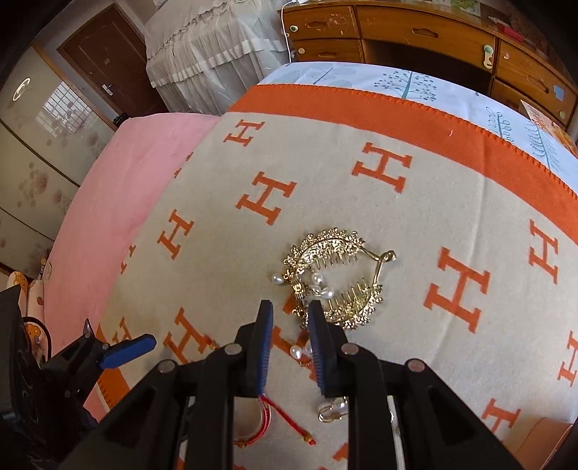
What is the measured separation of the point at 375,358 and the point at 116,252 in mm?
672

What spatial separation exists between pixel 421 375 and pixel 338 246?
0.346ft

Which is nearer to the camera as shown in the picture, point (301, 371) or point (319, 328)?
point (319, 328)

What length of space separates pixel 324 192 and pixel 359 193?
29 millimetres

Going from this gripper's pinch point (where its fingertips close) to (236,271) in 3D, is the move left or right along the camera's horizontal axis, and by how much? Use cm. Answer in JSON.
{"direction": "left", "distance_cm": 4.4}

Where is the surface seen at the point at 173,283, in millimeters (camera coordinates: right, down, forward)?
(-114, 34, 193)

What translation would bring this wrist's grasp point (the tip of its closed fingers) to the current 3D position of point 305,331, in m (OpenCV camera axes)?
(0.010, 0.018, 0.011)

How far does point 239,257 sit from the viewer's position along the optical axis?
178 millimetres

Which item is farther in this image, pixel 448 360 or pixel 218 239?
pixel 218 239

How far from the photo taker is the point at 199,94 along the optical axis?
45.74 inches

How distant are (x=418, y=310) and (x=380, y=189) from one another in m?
0.095

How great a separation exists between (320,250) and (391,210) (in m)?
0.062

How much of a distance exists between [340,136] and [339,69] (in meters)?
0.177

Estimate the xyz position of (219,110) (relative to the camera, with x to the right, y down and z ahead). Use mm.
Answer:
(-482, -949, 1239)

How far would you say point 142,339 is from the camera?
0.148m

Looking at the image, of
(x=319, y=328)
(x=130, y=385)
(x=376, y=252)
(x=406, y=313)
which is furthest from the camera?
(x=130, y=385)

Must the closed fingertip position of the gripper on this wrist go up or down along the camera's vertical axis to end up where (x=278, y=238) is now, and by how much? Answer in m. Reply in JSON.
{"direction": "up", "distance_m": 0.045}

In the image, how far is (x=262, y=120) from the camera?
241 millimetres

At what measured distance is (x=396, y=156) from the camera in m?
0.165

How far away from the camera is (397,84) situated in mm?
203

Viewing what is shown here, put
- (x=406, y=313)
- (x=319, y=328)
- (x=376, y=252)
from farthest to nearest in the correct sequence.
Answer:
(x=376, y=252) > (x=406, y=313) > (x=319, y=328)

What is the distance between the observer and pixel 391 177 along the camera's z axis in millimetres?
159

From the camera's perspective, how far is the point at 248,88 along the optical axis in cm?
98.0

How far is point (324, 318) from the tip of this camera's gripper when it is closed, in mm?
33

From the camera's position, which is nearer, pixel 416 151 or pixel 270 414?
pixel 270 414

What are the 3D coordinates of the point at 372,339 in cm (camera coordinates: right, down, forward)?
(5.3, 5.7, 12.4)

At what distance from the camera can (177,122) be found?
644mm
